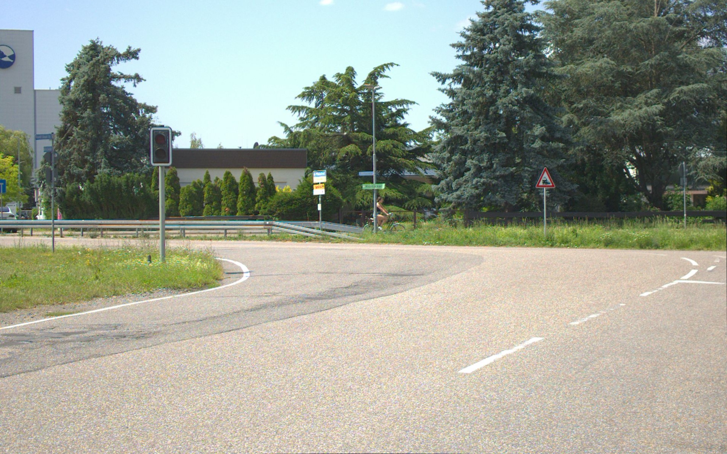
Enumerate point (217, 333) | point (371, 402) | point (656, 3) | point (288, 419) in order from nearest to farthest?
point (288, 419)
point (371, 402)
point (217, 333)
point (656, 3)

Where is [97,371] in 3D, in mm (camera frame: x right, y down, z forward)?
(-2222, 1253, 10953)

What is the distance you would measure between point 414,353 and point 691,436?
4381 millimetres

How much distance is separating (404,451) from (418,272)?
17029 millimetres

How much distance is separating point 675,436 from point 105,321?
8.83 m

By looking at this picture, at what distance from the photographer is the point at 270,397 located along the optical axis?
977 centimetres

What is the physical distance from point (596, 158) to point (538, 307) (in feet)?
193

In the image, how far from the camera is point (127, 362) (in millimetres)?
11635

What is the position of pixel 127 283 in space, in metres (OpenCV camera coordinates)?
(-3.94, 1.03, 21.87)

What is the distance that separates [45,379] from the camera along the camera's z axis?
1049 centimetres

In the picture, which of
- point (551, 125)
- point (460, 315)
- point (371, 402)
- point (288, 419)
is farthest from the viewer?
point (551, 125)

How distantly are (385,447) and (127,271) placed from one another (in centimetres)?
1687

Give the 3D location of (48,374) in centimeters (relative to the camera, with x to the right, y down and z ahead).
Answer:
(-260, 126, 1081)

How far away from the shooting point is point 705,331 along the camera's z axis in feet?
48.6

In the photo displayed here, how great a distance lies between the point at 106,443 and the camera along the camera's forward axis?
7.85 m

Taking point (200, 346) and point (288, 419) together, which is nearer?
point (288, 419)

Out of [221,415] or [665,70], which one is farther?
[665,70]

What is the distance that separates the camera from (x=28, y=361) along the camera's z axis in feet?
38.4

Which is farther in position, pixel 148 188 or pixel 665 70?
pixel 665 70

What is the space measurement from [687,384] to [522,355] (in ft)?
7.10

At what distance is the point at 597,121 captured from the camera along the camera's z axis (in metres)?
71.1

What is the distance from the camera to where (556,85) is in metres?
71.3

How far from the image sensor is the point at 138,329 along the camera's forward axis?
48.4 feet
